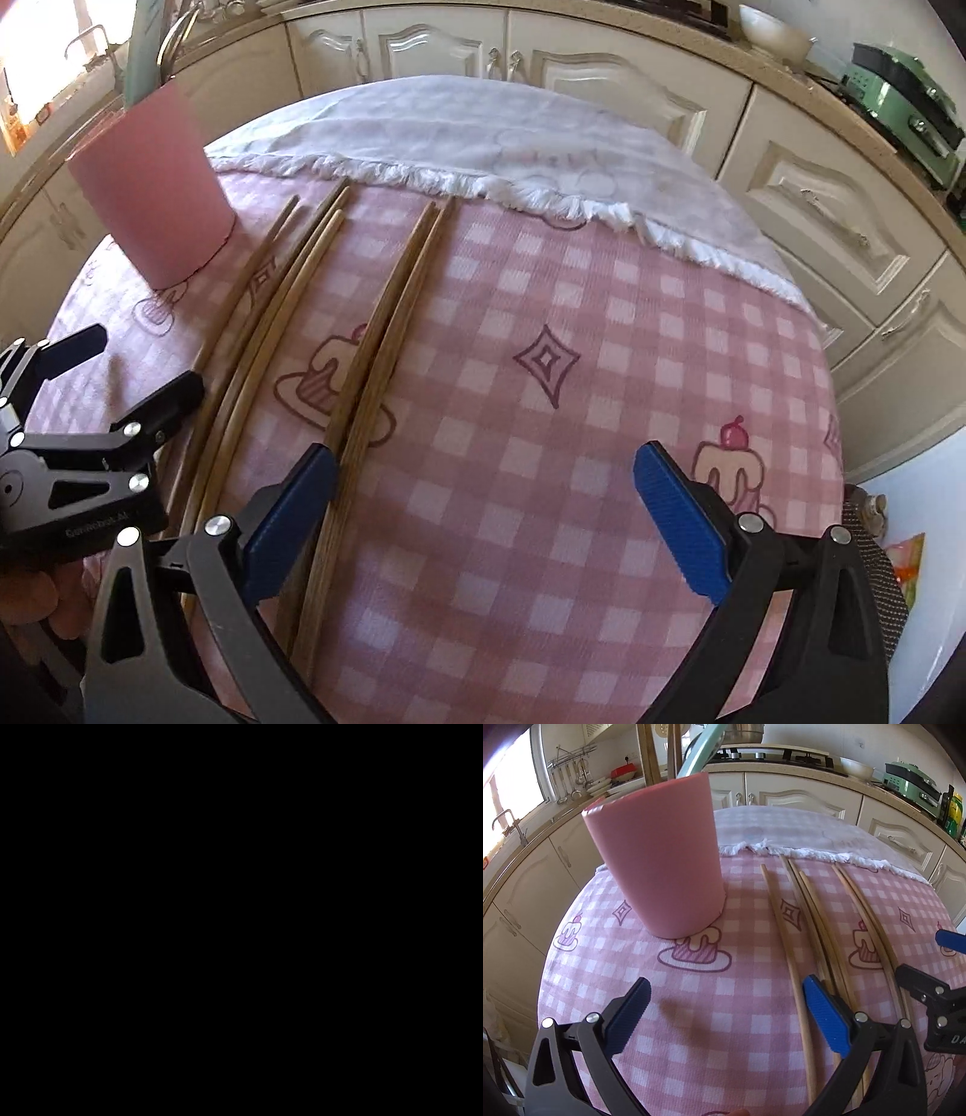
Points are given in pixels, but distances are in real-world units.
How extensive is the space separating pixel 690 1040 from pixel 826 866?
0.213m

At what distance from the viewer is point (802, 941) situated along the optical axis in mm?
131

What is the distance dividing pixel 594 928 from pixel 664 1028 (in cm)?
13.0

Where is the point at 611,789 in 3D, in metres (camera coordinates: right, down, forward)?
(-0.643, -0.759, 0.676)

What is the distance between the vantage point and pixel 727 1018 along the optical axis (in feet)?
0.340

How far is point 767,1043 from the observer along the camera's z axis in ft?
0.301

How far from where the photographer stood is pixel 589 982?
0.121 meters

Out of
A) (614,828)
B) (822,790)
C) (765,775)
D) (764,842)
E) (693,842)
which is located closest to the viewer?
(614,828)

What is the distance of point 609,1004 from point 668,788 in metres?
0.106

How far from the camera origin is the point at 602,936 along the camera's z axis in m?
0.150

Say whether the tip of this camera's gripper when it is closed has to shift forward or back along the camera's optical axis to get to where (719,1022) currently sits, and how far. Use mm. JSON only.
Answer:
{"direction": "back", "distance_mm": 28}

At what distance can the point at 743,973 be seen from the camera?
12.1cm

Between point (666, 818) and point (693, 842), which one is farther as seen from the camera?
point (693, 842)

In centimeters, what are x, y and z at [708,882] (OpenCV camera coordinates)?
(-1.2, -2.9, 12.2)

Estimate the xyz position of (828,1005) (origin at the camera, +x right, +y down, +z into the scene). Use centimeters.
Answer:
(5.0, 3.9, 7.6)

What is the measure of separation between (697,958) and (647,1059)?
0.265 feet

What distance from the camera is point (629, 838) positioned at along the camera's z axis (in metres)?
0.074

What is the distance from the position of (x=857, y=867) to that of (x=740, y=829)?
0.168 metres

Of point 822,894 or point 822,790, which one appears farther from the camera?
point 822,790

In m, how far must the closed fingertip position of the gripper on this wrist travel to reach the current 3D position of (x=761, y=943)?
0.034

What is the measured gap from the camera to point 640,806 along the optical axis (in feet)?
0.206

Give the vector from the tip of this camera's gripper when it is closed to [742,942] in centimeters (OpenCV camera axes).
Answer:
(1.2, -2.3, 0.5)

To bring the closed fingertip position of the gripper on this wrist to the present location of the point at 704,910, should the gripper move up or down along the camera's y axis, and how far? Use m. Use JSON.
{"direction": "up", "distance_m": 0.046}

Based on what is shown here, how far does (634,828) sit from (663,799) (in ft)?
0.063

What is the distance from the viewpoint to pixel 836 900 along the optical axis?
15.3cm

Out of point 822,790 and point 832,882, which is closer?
point 832,882

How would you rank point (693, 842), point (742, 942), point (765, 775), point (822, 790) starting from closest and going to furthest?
point (693, 842)
point (742, 942)
point (822, 790)
point (765, 775)
